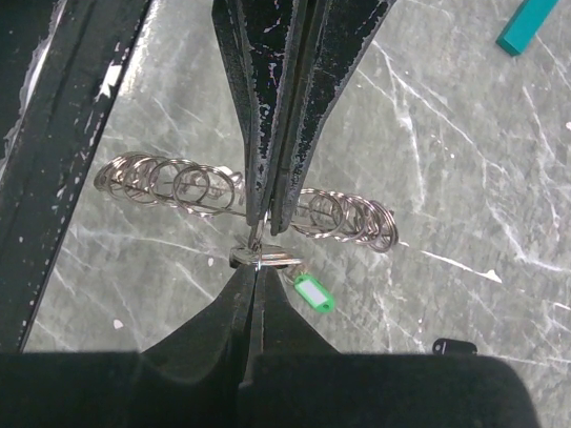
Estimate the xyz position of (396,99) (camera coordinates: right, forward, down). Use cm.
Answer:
(10.9, 45.1, -11.2)

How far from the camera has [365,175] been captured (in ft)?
1.493

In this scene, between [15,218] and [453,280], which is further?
[453,280]

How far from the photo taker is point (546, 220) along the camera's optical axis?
1.621 feet

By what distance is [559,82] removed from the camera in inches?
18.82

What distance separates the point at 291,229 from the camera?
0.448m

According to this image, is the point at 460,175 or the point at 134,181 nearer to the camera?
the point at 134,181

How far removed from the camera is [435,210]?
471mm

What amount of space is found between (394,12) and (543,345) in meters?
0.393

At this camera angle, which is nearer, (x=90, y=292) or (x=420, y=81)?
(x=90, y=292)

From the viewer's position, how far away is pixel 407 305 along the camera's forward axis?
1.570 feet

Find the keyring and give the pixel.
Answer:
(172,183)

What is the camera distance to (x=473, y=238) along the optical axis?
1.583 feet

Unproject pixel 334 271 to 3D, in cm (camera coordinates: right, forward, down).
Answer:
(5.0, 46.1, 5.8)

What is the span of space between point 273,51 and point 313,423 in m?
0.098

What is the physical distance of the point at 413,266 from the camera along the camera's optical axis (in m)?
0.475

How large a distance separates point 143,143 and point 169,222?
3.02 inches

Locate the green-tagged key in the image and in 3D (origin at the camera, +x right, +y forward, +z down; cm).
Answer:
[311,291], at (2.6, 45.1, 7.7)
